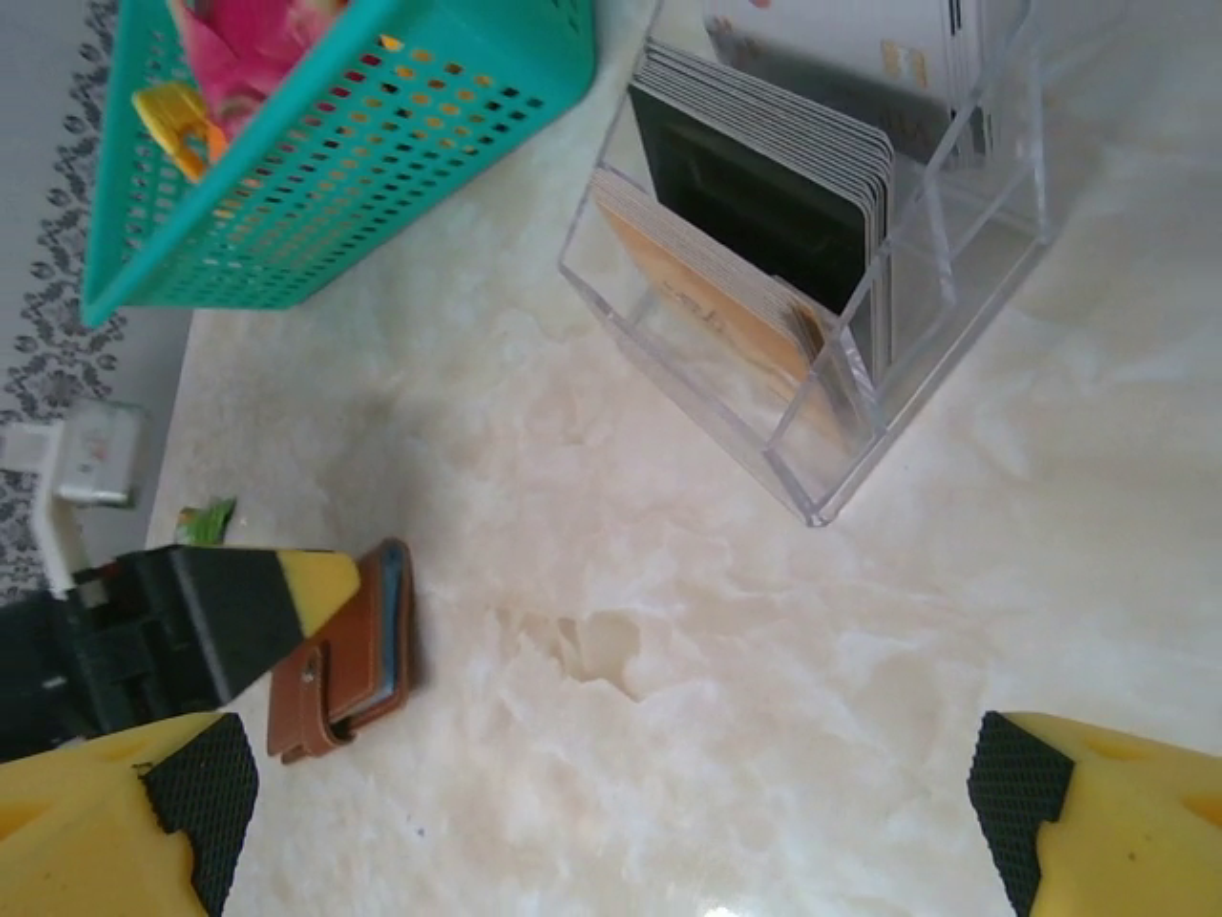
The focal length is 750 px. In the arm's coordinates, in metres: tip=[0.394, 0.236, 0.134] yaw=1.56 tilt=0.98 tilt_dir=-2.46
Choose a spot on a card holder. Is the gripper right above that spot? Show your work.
Card holder: at (346, 677)
Going straight down, the gripper lands at: (963, 701)
Offset right in the picture ~ -0.250 m
Offset up in the picture ~ 0.001 m
Picture right, in the arm's axes = (cos(yaw), sin(yaw)) = (cos(1.56), sin(1.56)) = (0.011, 1.000)
Picture up, in the arm's axes = (-sin(yaw), cos(yaw)) = (-1.000, 0.011)
Move = offset right * picture right + offset up * picture up = -0.250 * (0.011, 1.000) + 0.001 * (-1.000, 0.011) = (-0.004, -0.250) m
New position = tip + move = (0.394, 0.236) + (-0.004, -0.250) = (0.390, -0.014) m
Distance to move = sqrt((-0.004)**2 + (-0.250)**2) = 0.250 m
Lined up (within 0.02 m)? 0.250 >= 0.02, so no
